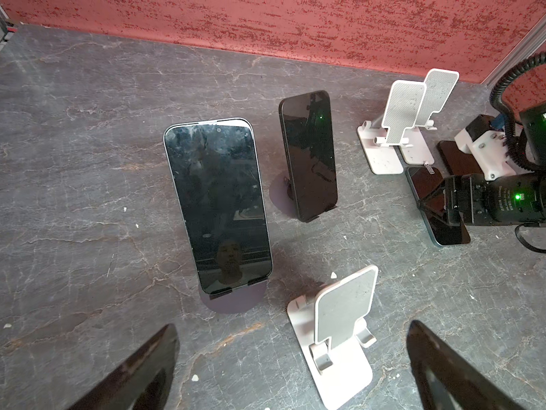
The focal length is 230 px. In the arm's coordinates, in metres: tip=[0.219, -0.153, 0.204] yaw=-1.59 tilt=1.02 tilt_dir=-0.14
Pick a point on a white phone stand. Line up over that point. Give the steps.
White phone stand: at (328, 320)
Going straight down, the gripper lands at: (255, 348)
Error right in the image ≈ 0.055 m
Error up in the image ≈ 0.017 m
Image right, in the arm's axes = (cos(yaw), sin(yaw)) = (cos(-1.59), sin(-1.59)) = (-0.019, -1.000)
Image up, in the arm's axes = (-sin(yaw), cos(yaw)) = (1.000, -0.019)
Move = error right · image right + error up · image up = 0.055 · (-0.019, -1.000) + 0.017 · (1.000, -0.019) = (0.016, -0.055) m
Target = tip + move = (0.219, -0.153) + (0.016, -0.055) = (0.235, -0.208) m
Length of the move = √(0.016² + (-0.055)²) = 0.057 m
Lined up already (within 0.02 m)? 0.057 ≥ 0.02, so no
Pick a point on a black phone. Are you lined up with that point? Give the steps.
Black phone: at (210, 148)
Going straight down, the gripper lands at: (255, 348)
Error right in the image ≈ -0.059 m
Error up in the image ≈ 0.130 m
Image right, in the arm's axes = (cos(yaw), sin(yaw)) = (cos(-1.59), sin(-1.59)) = (-0.019, -1.000)
Image up, in the arm's axes = (-sin(yaw), cos(yaw)) = (1.000, -0.019)
Move = error right · image right + error up · image up = -0.059 · (-0.019, -1.000) + 0.130 · (1.000, -0.019) = (0.131, 0.057) m
Target = tip + move = (0.219, -0.153) + (0.131, 0.057) = (0.350, -0.096) m
Length of the move = √(0.131² + 0.057²) = 0.143 m
Lined up (within 0.02 m)? 0.143 ≥ 0.02, so no
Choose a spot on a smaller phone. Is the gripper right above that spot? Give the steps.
Smaller phone: at (446, 235)
Going straight down, the gripper lands at: (255, 348)
Error right in the image ≈ 0.301 m
Error up in the image ≈ 0.149 m
Image right, in the arm's axes = (cos(yaw), sin(yaw)) = (cos(-1.59), sin(-1.59)) = (-0.019, -1.000)
Image up, in the arm's axes = (-sin(yaw), cos(yaw)) = (1.000, -0.019)
Move = error right · image right + error up · image up = 0.301 · (-0.019, -1.000) + 0.149 · (1.000, -0.019) = (0.143, -0.304) m
Target = tip + move = (0.219, -0.153) + (0.143, -0.304) = (0.362, -0.457) m
Length of the move = √(0.143² + (-0.304)²) = 0.336 m
Lined up (within 0.02 m)? 0.336 ≥ 0.02, so no
